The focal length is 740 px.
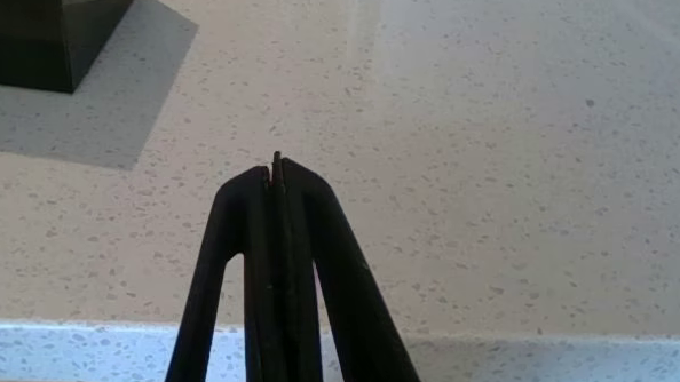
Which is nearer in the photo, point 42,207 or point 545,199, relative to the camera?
point 42,207

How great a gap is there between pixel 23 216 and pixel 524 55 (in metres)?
0.300

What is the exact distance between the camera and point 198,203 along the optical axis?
1.075 feet

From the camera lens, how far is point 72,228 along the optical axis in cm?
30.6

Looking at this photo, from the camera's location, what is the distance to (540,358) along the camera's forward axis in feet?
1.012

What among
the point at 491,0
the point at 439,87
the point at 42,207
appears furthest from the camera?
the point at 491,0

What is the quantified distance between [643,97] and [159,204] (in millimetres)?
275

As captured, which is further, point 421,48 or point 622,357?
point 421,48

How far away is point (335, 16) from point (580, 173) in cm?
17.6

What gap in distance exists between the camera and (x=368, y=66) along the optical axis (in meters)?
0.427

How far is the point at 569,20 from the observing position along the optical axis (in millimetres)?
496

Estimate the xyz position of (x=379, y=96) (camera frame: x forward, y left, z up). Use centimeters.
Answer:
(40.7, -1.9, 5.0)

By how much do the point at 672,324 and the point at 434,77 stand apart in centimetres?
18.0

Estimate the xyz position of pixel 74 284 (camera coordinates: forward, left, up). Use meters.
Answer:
(0.284, 0.107, -0.038)

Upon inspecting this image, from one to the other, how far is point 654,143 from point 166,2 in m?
0.287

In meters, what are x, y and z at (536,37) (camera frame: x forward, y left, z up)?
(0.474, -0.115, 0.092)

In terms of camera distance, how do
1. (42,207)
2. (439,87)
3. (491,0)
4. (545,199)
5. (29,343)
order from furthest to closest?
(491,0) > (439,87) > (545,199) > (42,207) > (29,343)

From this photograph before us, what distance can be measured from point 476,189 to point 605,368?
9.5 cm

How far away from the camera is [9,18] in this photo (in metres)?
0.346

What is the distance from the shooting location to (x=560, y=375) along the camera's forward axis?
0.317 m

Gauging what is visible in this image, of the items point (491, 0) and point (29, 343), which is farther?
point (491, 0)

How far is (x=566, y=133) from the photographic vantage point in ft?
1.326

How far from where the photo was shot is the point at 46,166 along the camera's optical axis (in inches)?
13.09
